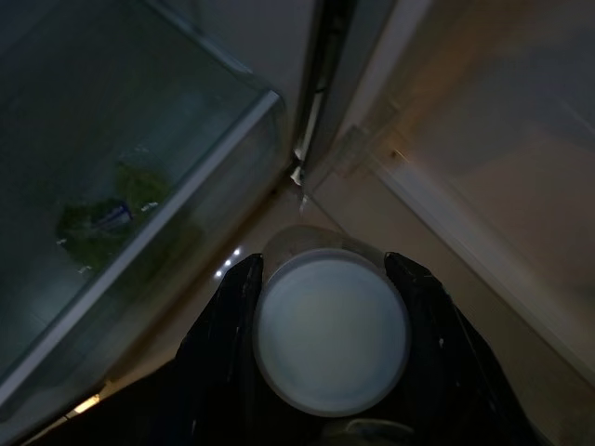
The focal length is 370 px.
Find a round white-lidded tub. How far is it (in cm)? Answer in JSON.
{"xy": [331, 344], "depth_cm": 8.5}
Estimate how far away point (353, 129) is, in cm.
31.2
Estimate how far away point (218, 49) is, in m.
0.382
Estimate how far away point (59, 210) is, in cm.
40.5
